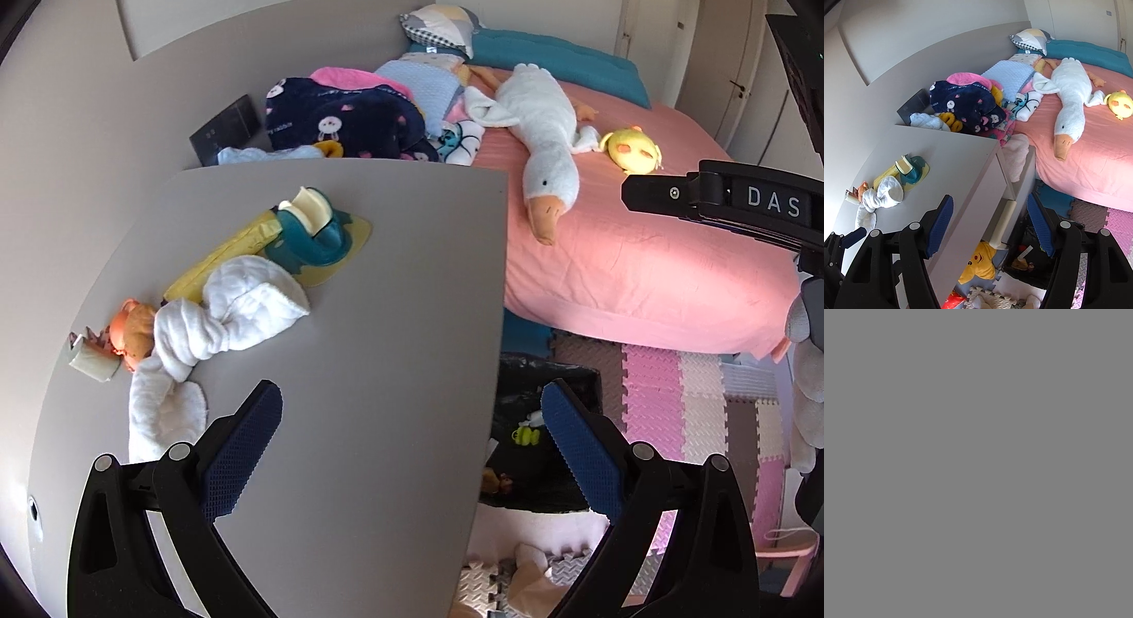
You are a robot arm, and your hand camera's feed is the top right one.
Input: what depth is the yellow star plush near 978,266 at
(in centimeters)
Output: 67 centimeters
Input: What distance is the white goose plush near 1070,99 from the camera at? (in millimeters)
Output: 580 millimeters
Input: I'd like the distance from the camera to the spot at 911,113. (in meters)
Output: 0.60 meters
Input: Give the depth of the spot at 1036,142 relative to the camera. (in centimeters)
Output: 63 centimeters
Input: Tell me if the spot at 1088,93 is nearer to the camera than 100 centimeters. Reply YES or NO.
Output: YES
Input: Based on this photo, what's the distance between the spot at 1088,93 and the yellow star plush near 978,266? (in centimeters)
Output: 119 centimeters
